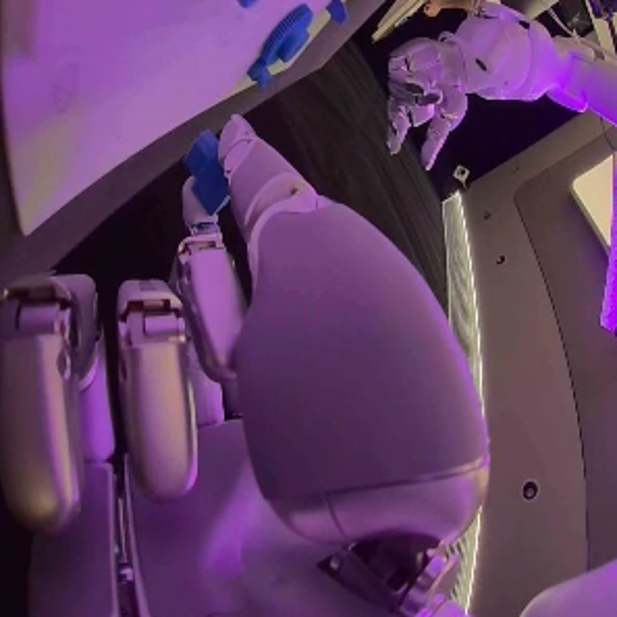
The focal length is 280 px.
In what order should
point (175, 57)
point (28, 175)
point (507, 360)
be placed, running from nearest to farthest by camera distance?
point (28, 175), point (175, 57), point (507, 360)

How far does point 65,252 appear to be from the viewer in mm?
195

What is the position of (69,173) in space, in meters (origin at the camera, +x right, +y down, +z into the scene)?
(-0.126, -0.054, 0.105)

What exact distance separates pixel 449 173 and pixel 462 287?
1064 millimetres

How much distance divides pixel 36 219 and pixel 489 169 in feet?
10.26

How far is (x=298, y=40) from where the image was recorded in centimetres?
20.5

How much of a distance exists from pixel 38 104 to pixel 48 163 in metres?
0.04

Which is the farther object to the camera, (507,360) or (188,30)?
(507,360)

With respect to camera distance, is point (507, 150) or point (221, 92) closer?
point (221, 92)

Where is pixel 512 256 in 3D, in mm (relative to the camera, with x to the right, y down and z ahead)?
(1488, -240, 1763)

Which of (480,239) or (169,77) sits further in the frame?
(480,239)

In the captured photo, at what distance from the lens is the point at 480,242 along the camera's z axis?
2.05 meters

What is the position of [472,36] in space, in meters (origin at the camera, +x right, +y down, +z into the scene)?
(0.224, -0.262, 0.258)

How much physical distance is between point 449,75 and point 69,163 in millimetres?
395

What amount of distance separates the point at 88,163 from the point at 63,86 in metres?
0.07

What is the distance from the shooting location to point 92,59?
0.06m

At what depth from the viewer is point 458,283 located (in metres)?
2.03

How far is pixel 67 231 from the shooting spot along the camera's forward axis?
0.17 meters

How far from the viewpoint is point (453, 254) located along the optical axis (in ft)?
7.26

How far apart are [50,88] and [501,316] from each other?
2.06 m

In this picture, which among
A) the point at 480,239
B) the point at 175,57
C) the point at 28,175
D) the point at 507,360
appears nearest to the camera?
the point at 28,175

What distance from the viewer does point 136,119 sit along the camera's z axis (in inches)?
4.95

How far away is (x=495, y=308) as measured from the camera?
1.68 metres
